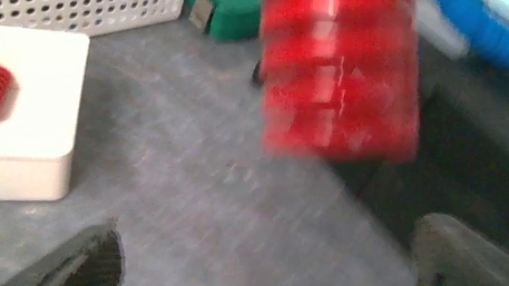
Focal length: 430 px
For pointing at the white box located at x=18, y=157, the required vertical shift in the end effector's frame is down.
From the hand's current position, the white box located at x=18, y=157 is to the left.
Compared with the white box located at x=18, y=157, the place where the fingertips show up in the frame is lower.
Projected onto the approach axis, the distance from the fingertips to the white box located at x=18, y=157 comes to 177 mm.
